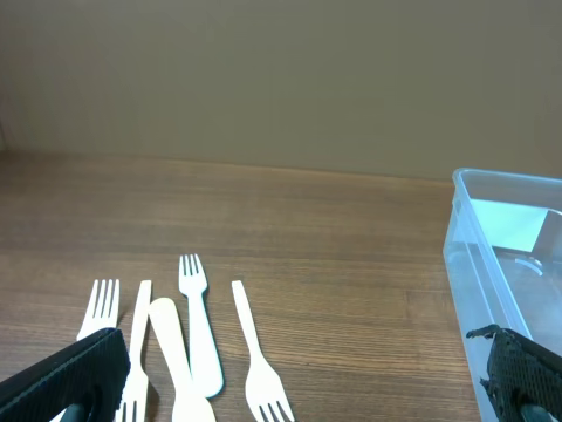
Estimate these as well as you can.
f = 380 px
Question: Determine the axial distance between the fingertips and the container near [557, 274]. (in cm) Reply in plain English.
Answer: The approach-axis offset between the TCP and the container near [557, 274] is 27.1 cm.

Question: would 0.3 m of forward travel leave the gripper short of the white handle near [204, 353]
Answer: No

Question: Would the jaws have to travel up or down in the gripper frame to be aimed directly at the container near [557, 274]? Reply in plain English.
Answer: For pointing at the container near [557, 274], the required vertical shift in the gripper's own frame is down.

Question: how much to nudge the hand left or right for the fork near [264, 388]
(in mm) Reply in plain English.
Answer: With respect to the gripper tips, the lateral displacement of the fork near [264, 388] is 32 mm to the left.

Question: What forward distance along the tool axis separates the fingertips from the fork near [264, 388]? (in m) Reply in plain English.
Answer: The forward distance from the fingertips along the approach axis to the fork near [264, 388] is 0.117 m.

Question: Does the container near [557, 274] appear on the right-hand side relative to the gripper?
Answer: Yes

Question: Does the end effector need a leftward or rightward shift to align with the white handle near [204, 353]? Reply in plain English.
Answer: Relative to the gripper, the white handle near [204, 353] is on the left.

